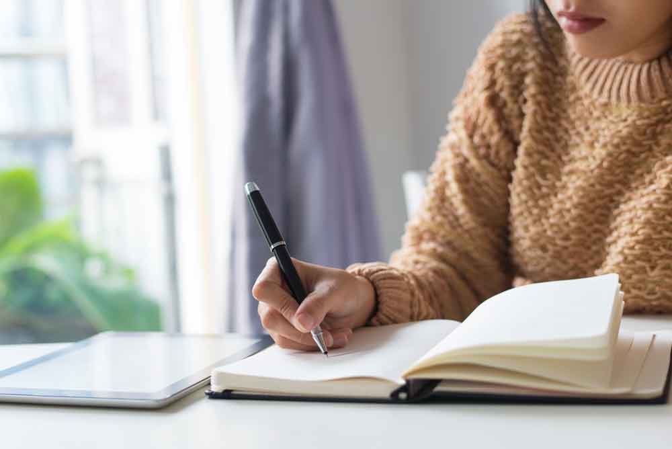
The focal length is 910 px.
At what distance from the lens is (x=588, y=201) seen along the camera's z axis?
3.79ft

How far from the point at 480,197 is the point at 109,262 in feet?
8.40

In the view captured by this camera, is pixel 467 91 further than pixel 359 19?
No

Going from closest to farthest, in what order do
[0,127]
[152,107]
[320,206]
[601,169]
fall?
[601,169] → [320,206] → [152,107] → [0,127]

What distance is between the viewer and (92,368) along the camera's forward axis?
86 centimetres

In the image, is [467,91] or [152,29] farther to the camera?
[152,29]

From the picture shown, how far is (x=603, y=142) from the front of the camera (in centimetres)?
114

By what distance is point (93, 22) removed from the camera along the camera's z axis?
127 inches

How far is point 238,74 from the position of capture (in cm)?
216

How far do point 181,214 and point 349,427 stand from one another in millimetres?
1774

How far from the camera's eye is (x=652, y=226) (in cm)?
107

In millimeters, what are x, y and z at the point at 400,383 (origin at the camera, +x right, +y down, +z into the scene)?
(48, 118, 675)

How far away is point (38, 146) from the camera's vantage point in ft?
12.4

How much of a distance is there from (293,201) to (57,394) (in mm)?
1429

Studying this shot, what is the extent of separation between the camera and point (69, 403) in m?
0.73

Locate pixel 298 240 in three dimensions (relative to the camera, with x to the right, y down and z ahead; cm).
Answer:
(-9, 4, 216)

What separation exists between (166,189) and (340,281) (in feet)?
5.30

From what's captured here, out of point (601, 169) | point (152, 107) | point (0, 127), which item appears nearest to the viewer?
point (601, 169)

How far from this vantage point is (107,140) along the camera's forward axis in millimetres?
2879

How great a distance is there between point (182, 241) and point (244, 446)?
180 centimetres

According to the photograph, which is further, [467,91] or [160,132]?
[160,132]

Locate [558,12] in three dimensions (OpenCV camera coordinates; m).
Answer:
(0.25, -0.24, 1.03)

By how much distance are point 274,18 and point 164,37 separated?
14.7 inches
